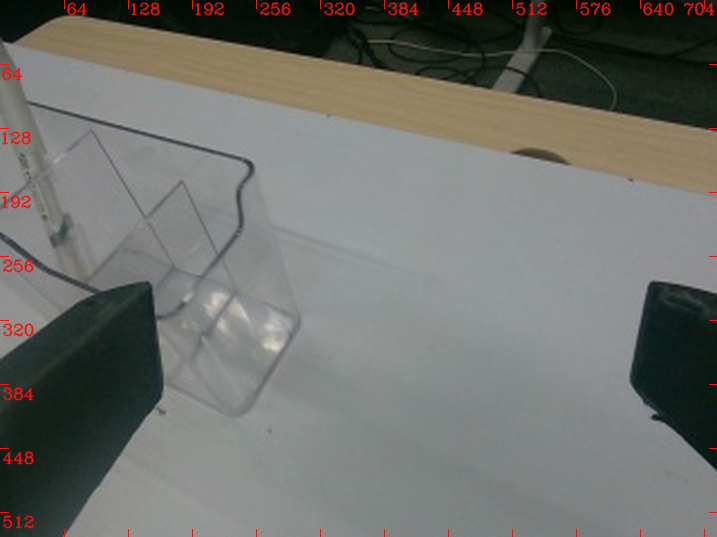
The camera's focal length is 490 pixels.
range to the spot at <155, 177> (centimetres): 20
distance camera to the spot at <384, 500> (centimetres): 19
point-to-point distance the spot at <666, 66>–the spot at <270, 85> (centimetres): 145
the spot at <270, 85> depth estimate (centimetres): 41
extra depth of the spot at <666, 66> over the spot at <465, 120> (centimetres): 105
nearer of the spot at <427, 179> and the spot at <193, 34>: spot at <427, 179>
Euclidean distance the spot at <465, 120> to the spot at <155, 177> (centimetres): 24
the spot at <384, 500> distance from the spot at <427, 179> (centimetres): 18
